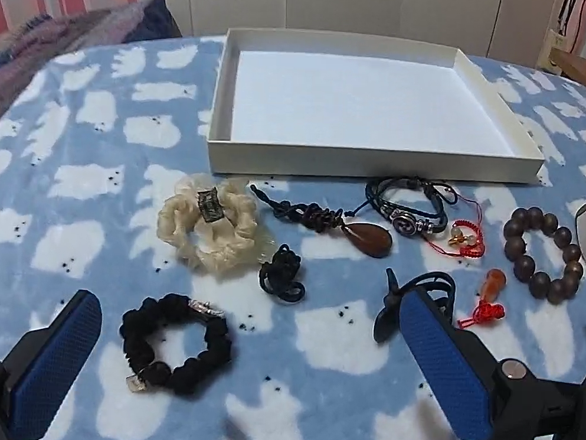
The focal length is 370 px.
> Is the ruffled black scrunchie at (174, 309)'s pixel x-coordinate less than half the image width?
Yes.
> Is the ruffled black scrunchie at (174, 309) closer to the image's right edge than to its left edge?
No.
